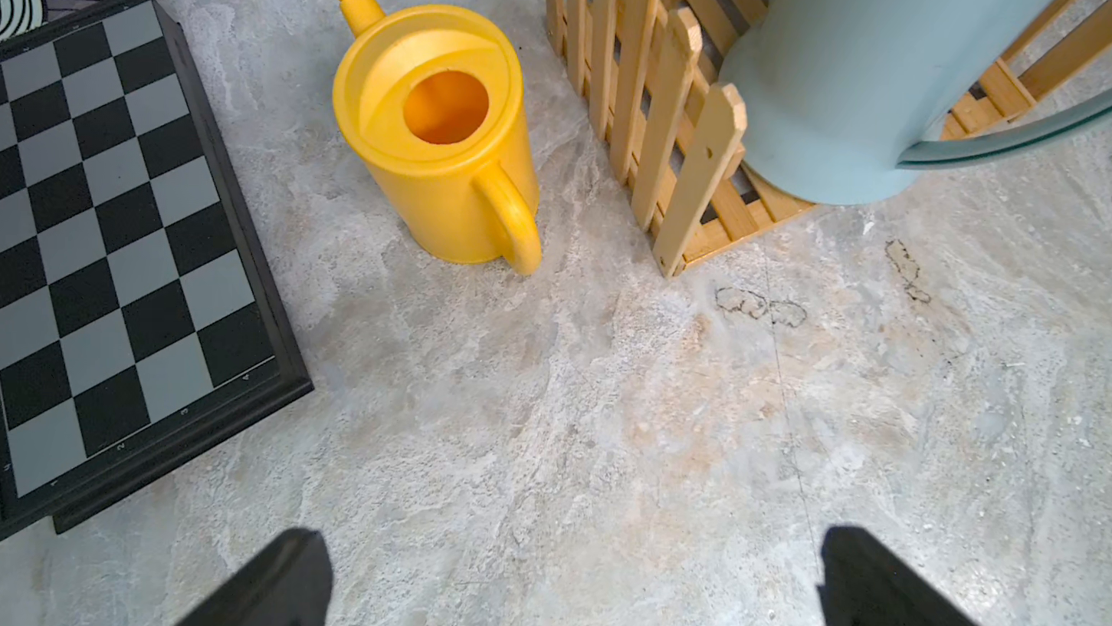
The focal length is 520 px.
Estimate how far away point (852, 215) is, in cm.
36.0
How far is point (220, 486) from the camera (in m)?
0.308
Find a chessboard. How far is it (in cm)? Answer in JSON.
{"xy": [123, 340], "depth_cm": 30.0}
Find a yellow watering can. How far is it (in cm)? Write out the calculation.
Location: (430, 84)
Endpoints: (345, 138), (524, 111)
Apparent span = √((524 − 345)² + (138 − 111)²) = 181 px
Real span ≈ 8.7 cm
Distance = focal length × real span / apparent span = 520 × 8.7 / 181 = 25.0 cm
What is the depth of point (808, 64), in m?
0.274
